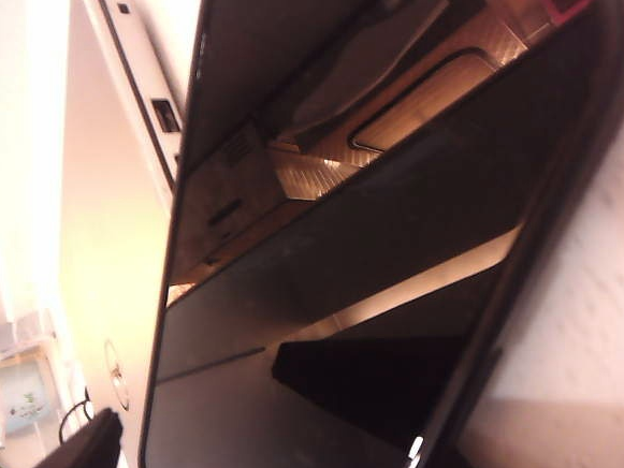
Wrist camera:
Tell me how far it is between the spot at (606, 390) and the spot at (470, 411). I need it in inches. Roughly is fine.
1 in.
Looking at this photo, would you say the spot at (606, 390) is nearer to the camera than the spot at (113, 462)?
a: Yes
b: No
a
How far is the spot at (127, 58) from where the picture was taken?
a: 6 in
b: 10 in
a
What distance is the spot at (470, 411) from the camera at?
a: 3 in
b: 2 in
a
